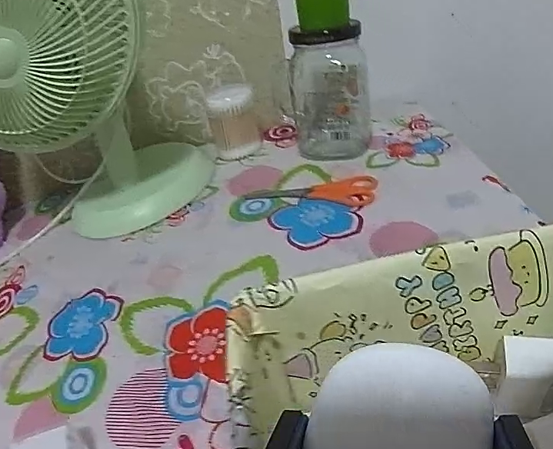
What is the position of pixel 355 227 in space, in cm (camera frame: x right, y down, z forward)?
(6.5, 0.3, 38.6)

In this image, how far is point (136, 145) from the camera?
60.9 cm

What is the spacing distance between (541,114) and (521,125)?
0.043 meters

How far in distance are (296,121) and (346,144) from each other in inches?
2.27

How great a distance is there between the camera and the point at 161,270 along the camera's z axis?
398 mm

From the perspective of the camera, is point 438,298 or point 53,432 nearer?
point 438,298

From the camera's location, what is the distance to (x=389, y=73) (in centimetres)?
60.4

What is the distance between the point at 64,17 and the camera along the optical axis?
31.1 centimetres

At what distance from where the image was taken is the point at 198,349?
0.312 meters

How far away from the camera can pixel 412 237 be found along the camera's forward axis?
36.3 centimetres

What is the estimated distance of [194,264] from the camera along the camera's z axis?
39.3cm

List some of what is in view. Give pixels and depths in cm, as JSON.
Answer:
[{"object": "white charger block", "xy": [545, 372], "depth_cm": 18.4}, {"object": "flowered tablecloth", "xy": [30, 380], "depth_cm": 32.4}, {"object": "green fan", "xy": [38, 49], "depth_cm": 32.1}, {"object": "yellow cartoon-print box", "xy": [468, 287], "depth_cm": 19.9}]

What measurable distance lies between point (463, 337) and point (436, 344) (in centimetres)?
1.5

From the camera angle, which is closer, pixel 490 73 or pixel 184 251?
pixel 184 251

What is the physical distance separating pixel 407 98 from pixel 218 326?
0.442 meters

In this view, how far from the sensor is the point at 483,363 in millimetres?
215

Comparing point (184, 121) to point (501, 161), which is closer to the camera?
point (184, 121)

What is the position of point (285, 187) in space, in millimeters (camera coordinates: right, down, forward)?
(8, -37, 470)
